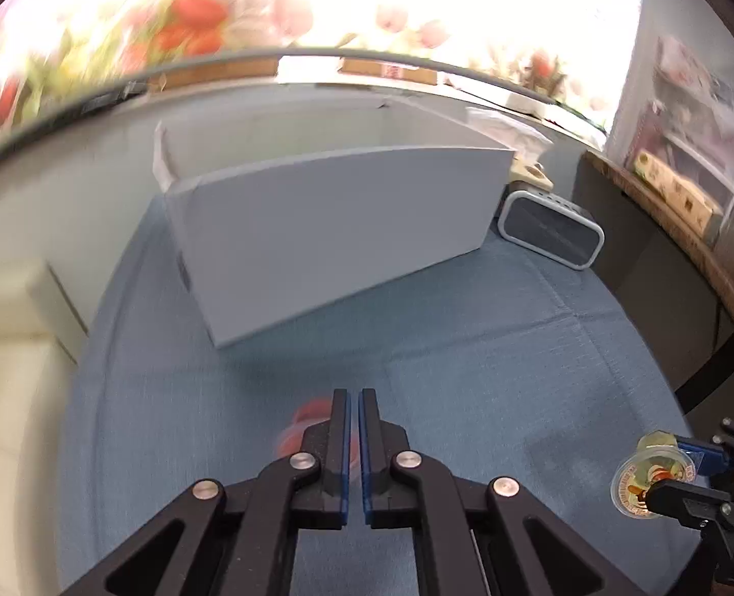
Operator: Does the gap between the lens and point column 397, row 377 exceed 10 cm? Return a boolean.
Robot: True
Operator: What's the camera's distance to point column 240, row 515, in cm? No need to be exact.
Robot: 6 cm
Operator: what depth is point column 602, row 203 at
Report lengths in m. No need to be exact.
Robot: 0.67 m
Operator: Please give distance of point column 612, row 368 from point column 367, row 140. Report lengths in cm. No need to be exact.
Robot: 39 cm
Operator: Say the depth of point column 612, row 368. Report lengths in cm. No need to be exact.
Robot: 23 cm
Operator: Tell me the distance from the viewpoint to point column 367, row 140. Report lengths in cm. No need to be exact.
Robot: 38 cm
